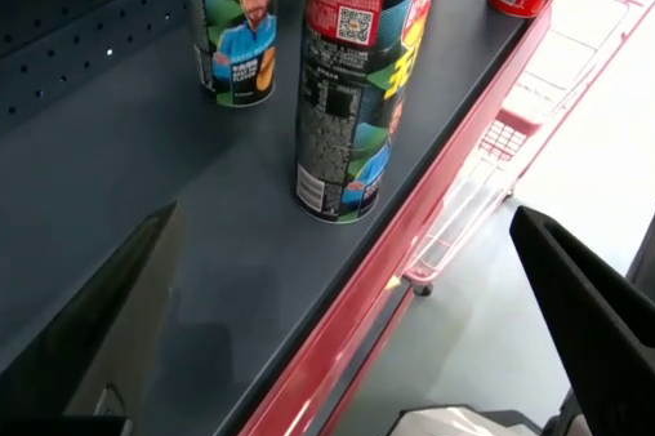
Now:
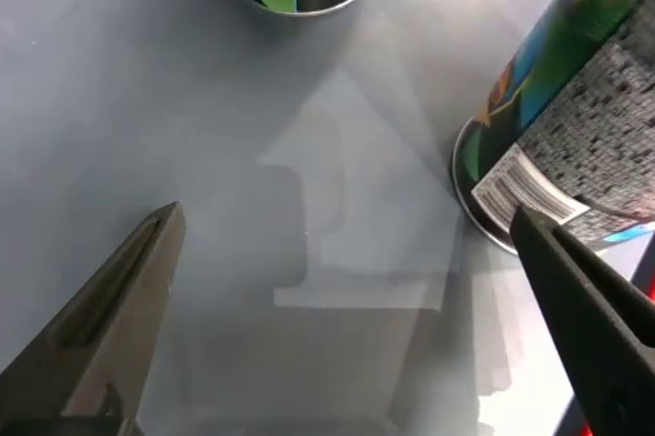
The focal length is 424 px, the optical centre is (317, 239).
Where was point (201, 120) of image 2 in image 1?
[185, 149]
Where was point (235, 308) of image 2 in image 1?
[195, 225]
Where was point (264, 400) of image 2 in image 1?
[205, 260]
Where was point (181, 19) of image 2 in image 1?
[178, 106]
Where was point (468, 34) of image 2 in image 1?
hidden
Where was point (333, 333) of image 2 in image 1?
[241, 235]
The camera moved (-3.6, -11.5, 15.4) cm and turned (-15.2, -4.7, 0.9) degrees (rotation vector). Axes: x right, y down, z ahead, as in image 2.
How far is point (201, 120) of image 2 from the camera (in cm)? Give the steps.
Same point in image 1: (185, 149)
Lens distortion: small
With the camera's turn undone = (185, 149) rotated by (15.2, 4.7, -0.9) degrees = (209, 27)
Disparity in y = 27 - 120 = -93 px
Pixels from centre = 27 - 239 = -212 px
Depth = (focal length * move down - pixels from centre * move ahead) / disparity = (424 * (-11.5) - (-212) * 15.4) / (-93) = (-4876 - (-3264.8)) / (-93) = -1611.2 / (-93) = 17.3 cm
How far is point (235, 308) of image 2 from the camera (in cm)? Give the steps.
Same point in image 1: (195, 225)
Lens distortion: small
With the camera's turn undone = (195, 225) rotated by (15.2, 4.7, -0.9) degrees = (226, 112)
Disparity in y = 112 - 308 = -196 px
Pixels from centre = 112 - 239 = -127 px
Depth = (focal length * move down - pixels from centre * move ahead) / disparity = (424 * (-11.5) - (-127) * 15.4) / (-196) = (-4876 - (-1955.8)) / (-196) = -2920.2 / (-196) = 14.9 cm
